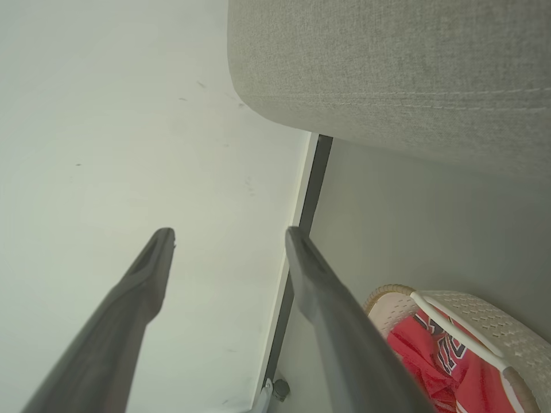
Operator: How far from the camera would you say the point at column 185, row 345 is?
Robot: Roughly 820 mm
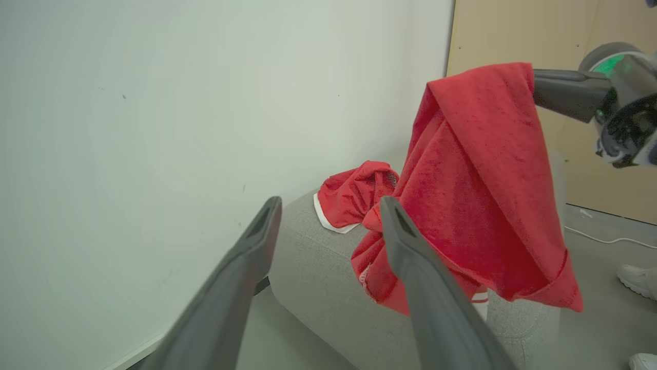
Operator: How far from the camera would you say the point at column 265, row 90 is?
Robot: Roughly 614 mm
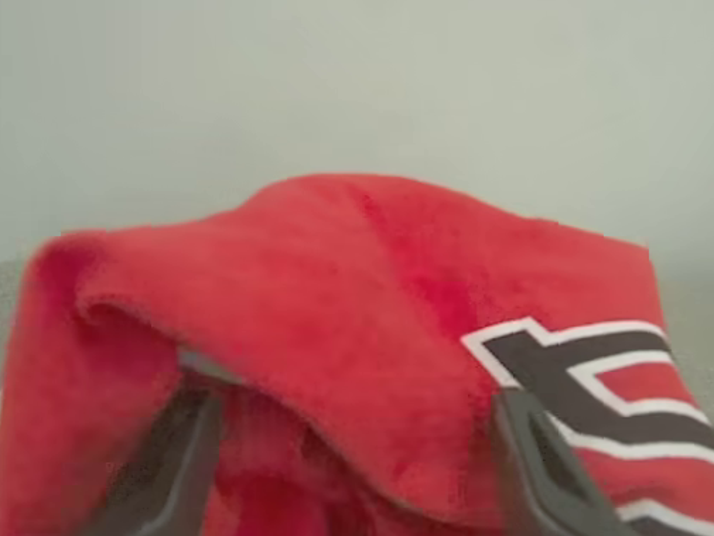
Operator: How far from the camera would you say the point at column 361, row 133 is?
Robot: Roughly 431 mm
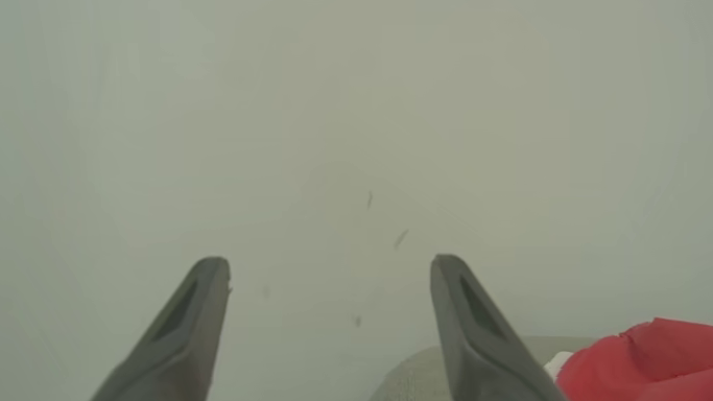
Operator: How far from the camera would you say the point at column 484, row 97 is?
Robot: Roughly 431 mm
